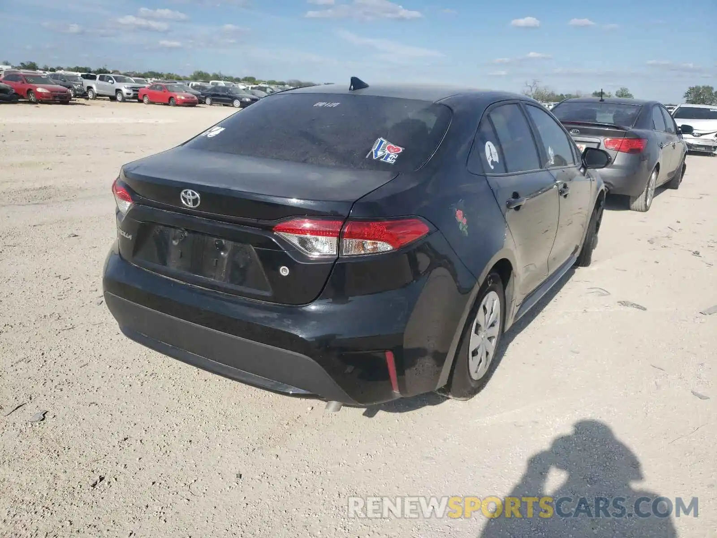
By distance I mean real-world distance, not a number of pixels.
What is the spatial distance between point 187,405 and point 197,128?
1799 centimetres

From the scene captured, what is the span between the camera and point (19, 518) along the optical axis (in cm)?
227

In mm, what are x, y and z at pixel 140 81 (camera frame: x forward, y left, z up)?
(39000, 14841, 12710)

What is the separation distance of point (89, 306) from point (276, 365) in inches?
93.7

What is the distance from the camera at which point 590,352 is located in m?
3.95

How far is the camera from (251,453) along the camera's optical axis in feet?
9.00

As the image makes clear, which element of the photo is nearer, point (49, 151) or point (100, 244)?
point (100, 244)

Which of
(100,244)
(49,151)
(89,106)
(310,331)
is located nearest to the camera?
(310,331)

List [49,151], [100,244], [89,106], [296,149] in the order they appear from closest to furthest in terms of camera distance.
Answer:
[296,149]
[100,244]
[49,151]
[89,106]

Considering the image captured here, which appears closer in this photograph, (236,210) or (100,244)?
(236,210)

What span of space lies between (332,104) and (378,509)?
2180 mm

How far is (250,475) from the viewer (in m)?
2.60

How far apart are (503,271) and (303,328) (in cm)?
140

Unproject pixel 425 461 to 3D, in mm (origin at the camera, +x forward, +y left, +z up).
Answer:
(2756, -324, -924)

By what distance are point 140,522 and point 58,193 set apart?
21.9 feet

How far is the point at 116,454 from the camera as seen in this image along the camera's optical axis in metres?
2.67

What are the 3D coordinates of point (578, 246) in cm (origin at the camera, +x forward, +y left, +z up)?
(511, -196, 20)

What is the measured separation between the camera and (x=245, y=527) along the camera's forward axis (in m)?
2.31

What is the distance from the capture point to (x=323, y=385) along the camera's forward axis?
7.89 ft

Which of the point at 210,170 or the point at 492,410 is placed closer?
the point at 210,170

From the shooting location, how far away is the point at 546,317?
178 inches

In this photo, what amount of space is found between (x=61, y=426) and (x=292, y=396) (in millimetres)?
1259

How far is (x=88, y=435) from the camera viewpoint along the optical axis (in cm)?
279
